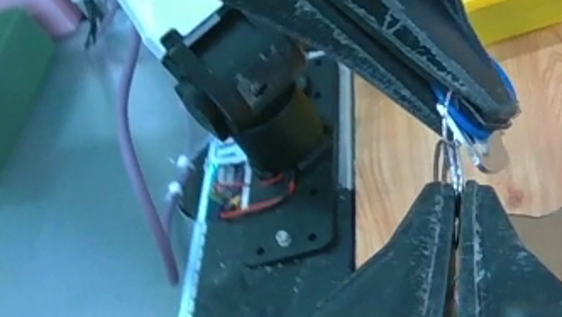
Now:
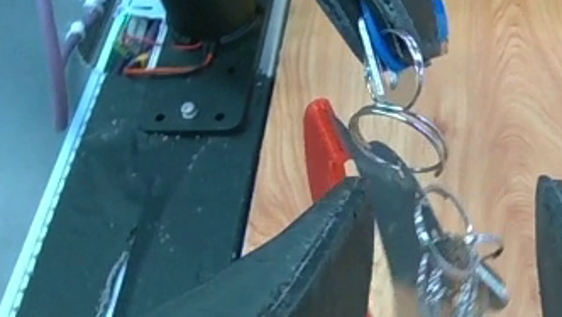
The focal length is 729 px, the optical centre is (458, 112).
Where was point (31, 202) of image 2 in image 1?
out of view
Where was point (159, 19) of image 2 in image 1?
[243, 162]
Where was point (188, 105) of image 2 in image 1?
[282, 234]
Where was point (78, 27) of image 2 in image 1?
[175, 187]
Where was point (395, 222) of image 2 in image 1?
moved
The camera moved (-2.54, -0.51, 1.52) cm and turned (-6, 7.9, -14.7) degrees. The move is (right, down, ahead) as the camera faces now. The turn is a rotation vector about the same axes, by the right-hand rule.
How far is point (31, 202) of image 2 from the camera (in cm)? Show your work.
In image 1: out of view, so can't triangulate
Estimated depth: about 45.0 cm
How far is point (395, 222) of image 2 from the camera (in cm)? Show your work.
In image 1: it moved, so can't triangulate
Estimated depth: about 16.6 cm
